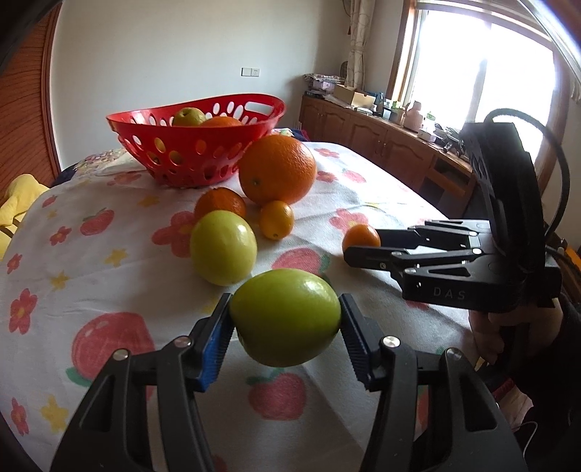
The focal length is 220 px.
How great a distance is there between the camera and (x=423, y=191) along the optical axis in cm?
118.8

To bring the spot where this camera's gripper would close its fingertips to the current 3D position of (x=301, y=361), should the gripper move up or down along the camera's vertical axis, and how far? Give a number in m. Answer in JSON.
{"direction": "down", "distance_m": 0.022}

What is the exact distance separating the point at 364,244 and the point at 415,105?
165.8 cm

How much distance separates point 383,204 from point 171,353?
0.308 metres

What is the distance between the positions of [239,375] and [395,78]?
2.151 m

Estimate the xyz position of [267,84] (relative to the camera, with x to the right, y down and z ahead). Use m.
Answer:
(-0.199, -1.491, 1.756)

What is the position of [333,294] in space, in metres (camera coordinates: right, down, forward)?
(0.021, 0.026, 0.103)

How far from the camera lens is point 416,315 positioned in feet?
0.529

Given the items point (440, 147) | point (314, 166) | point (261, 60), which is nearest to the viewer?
point (314, 166)

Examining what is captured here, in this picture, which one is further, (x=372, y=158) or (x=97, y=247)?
(x=372, y=158)

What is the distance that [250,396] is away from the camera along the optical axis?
104 mm

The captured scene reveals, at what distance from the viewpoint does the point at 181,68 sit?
1308 millimetres

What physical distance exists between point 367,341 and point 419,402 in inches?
4.00

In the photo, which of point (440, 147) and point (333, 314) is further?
point (440, 147)

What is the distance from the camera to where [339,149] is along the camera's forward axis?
1.531 ft

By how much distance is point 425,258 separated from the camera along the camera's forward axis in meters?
0.126

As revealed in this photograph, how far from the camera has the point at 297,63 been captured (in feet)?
5.541

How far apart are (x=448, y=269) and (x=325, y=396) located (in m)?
0.105

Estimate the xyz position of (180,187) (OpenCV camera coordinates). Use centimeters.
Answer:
(-13.8, -6.7, 25.6)

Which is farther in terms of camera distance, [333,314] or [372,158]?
[372,158]

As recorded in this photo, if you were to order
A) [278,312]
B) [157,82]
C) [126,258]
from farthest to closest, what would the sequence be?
1. [157,82]
2. [126,258]
3. [278,312]

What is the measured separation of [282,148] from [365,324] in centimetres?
17.0

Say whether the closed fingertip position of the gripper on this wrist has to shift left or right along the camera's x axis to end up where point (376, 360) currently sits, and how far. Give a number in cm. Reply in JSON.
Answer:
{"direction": "right", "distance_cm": 3.2}

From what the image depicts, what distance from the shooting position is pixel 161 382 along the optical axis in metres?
0.050

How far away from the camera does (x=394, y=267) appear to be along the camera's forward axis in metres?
0.143

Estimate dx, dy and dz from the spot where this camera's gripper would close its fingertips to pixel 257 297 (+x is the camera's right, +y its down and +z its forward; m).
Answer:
(-0.013, -0.011, -0.039)

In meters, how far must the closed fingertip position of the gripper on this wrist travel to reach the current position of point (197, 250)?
0.066
